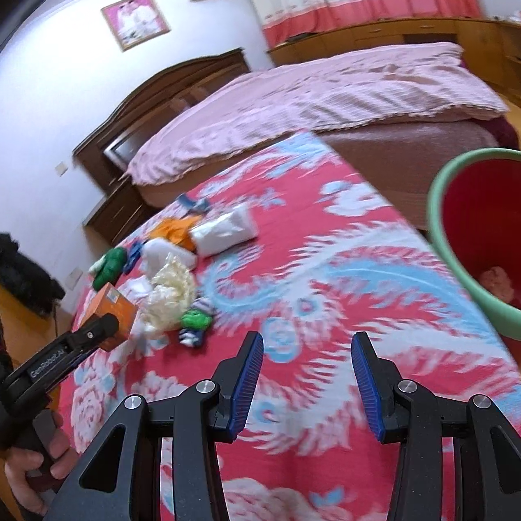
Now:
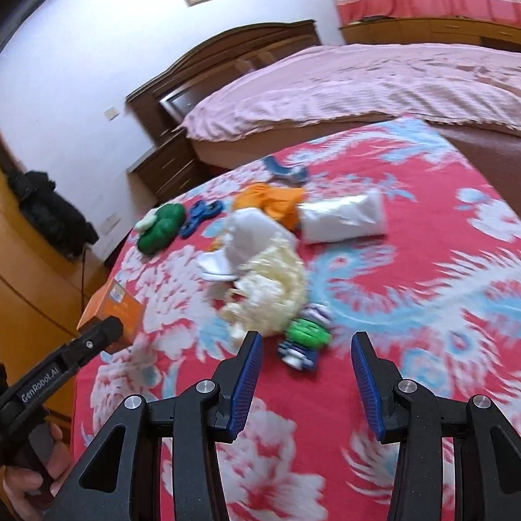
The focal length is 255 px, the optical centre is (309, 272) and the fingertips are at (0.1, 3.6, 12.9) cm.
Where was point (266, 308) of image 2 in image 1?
[160, 306]
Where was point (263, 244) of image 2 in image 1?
[163, 263]
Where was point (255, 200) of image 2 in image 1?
[162, 232]
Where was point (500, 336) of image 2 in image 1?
[344, 295]
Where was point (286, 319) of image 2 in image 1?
[182, 313]
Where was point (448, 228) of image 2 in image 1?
[306, 219]
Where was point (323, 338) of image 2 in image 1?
[204, 320]
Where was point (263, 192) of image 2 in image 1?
[168, 225]
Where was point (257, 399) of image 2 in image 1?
[172, 376]
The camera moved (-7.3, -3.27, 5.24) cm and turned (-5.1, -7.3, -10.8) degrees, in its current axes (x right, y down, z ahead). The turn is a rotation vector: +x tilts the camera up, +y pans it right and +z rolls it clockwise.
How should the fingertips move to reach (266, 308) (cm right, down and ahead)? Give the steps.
In image 1: (160, 306)
Lens distortion: too large to triangulate
Depth by eye ≈ 14.7 cm
Right of the camera = (x - centre x) * depth / focal length = (266 - 309) * 14.7 / 255 = -2.5 cm
Down from the camera = (y - centre y) * depth / focal length = (308 - 272) * 14.7 / 255 = 2.1 cm
Offset = (right, down, depth) - fingertips = (-2.5, 2.1, 14.7) - (0.1, 3.6, 12.9) = (-2.6, -1.5, 1.8) cm
Is that point where the fingertips would close? no
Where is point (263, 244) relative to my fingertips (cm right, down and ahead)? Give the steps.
In image 1: (163, 263)
Lens distortion: too large to triangulate
Depth by eye ≈ 18.9 cm
Right of the camera = (x - centre x) * depth / focal length = (263 - 309) * 18.9 / 255 = -3.4 cm
Down from the camera = (y - centre y) * depth / focal length = (244 - 272) * 18.9 / 255 = -2.1 cm
Offset = (right, down, depth) - fingertips = (-3.4, -2.1, 18.9) - (0.1, 3.6, 12.9) = (-3.5, -5.7, 6.0) cm
Is that point where the fingertips would close? no
